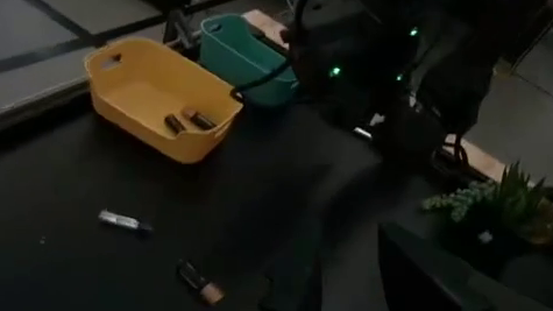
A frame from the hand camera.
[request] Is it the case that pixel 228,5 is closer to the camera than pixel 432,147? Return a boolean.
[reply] false
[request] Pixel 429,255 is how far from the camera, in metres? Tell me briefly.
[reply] Somewhere near 0.08 meters.
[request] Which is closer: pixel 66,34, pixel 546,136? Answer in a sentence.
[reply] Pixel 66,34 is closer to the camera.
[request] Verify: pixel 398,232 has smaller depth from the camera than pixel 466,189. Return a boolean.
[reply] true
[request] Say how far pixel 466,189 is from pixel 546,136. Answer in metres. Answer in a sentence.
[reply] They're about 3.03 meters apart.
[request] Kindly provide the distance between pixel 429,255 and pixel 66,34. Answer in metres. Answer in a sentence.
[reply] I get 2.17 meters.
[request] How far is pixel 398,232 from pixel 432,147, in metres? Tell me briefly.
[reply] Looks like 0.35 meters.
